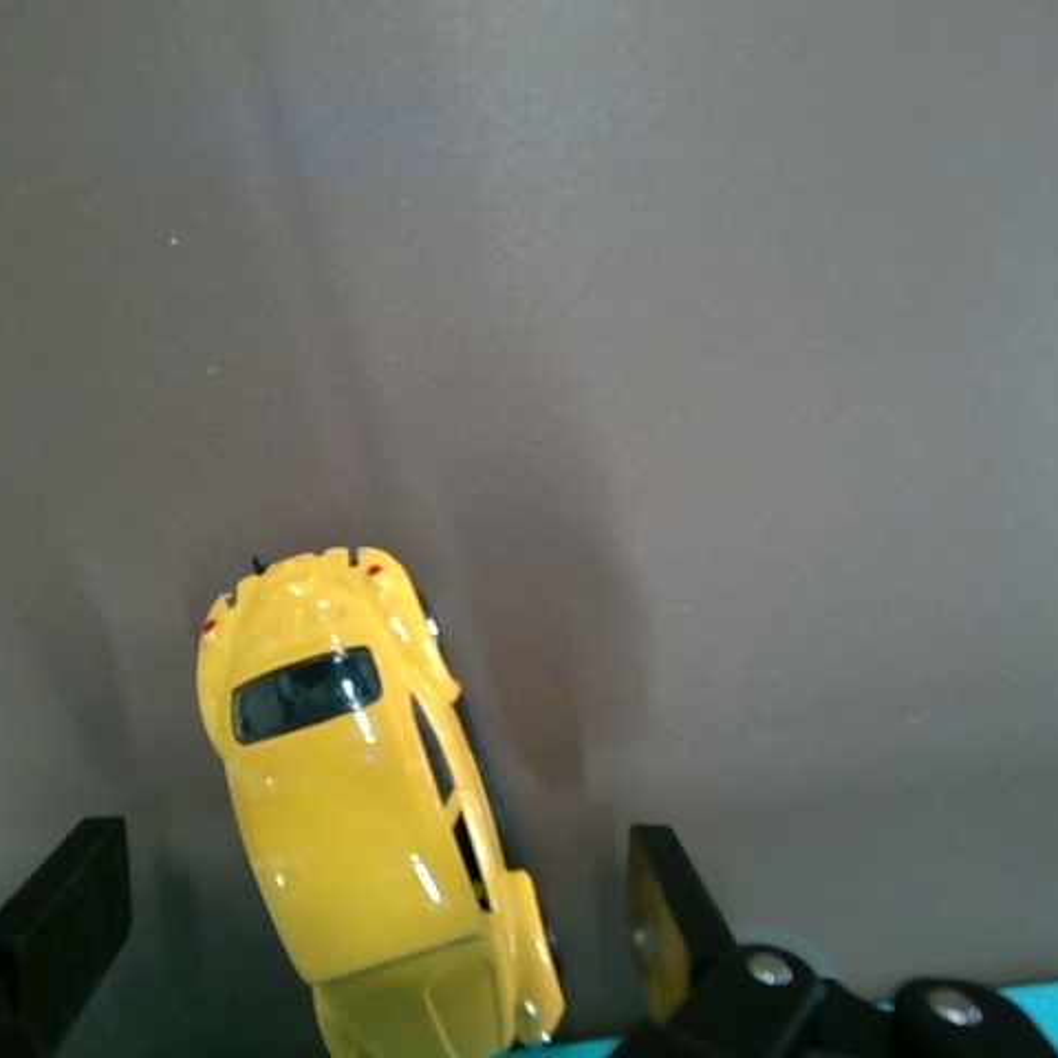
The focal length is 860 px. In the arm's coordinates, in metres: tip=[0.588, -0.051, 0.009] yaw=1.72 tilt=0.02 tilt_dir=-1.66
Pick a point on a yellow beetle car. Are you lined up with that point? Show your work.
Yellow beetle car: at (404, 909)
Spot straight below the gripper: (385, 842)
Offset right in the image ≈ 0.004 m
Offset up in the image ≈ -0.002 m
Image right, in the arm's axes = (cos(yaw), sin(yaw)) = (cos(1.72), sin(1.72)) = (-0.149, 0.989)
Image up, in the arm's axes = (-sin(yaw), cos(yaw)) = (-0.989, -0.149)
Move = offset right * image right + offset up * image up = 0.004 * (-0.149, 0.989) + (-0.002) * (-0.989, -0.149) = (0.001, 0.004) m
Target = tip + move = (0.588, -0.051) + (0.001, 0.004) = (0.589, -0.047) m
Length of the move = sqrt(0.001^2 + 0.004^2) = 0.004 m
Lined up (within 0.02 m)? 0.004 < 0.02, so yes
